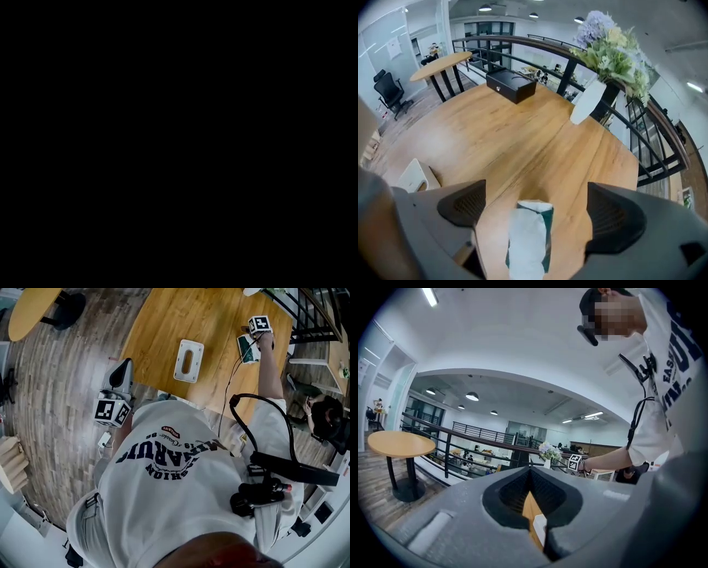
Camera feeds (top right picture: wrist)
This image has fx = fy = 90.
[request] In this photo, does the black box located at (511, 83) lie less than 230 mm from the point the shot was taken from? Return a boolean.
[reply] False
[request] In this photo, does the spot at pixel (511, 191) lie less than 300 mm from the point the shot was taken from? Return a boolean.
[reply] True
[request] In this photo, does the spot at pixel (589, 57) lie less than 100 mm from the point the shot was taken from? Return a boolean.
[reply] False
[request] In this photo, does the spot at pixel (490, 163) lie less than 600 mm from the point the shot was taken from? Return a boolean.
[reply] True
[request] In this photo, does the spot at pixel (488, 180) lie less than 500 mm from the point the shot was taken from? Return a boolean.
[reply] True
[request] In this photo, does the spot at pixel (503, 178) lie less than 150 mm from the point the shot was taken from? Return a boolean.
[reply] False
